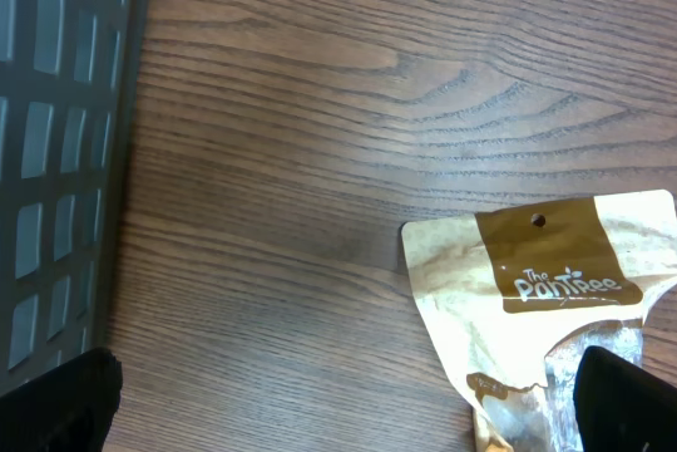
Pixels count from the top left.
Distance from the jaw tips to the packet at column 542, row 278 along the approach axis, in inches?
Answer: About 4.3 in.
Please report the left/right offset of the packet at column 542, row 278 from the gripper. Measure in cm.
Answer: Right by 10.7 cm.
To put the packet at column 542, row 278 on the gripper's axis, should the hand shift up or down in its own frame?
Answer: Down.
